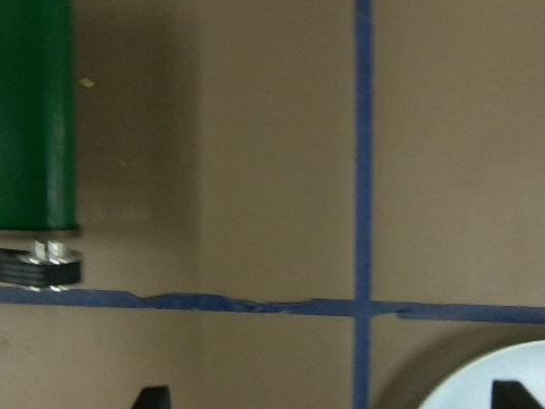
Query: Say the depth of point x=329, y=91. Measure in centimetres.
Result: 29.7 cm
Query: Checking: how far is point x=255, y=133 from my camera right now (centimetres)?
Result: 30.1 cm
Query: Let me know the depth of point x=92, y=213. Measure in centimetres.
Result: 31.0 cm
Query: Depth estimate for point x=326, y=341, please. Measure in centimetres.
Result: 31.1 cm
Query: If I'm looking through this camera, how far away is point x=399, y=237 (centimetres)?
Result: 30.3 cm
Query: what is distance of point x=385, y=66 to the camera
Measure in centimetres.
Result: 29.5 cm
